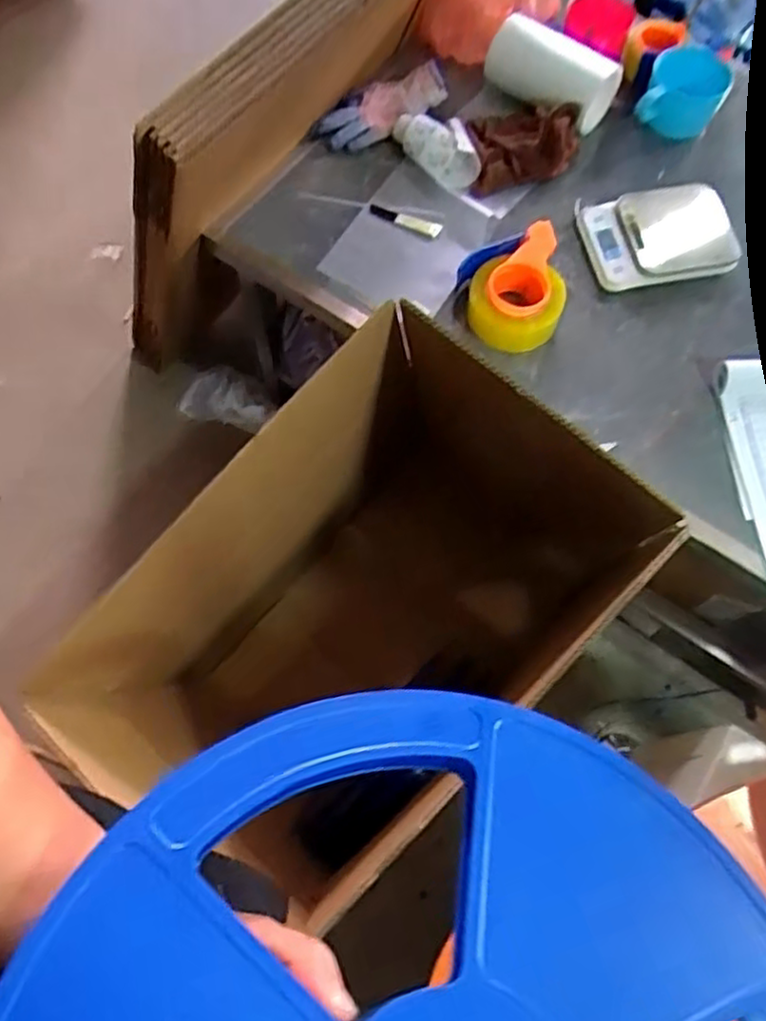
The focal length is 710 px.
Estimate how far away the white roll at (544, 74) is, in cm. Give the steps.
Endpoints: (491, 42), (610, 106)
Actual size ~ 20.2 cm
Size in pixels = sqrt((610 - 491)**2 + (106 - 42)**2) = 135 px
Depth = focal length * actual size / size in pixels = 710 * 20.2 / 135 = 106.2 cm
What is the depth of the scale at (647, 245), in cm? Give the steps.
Endpoints: (583, 249), (731, 223)
Actual size ~ 21.3 cm
Size in pixels = sqrt((731 - 583)**2 + (249 - 223)**2) = 150 px
Depth = focal length * actual size / size in pixels = 710 * 21.3 / 150 = 100.8 cm
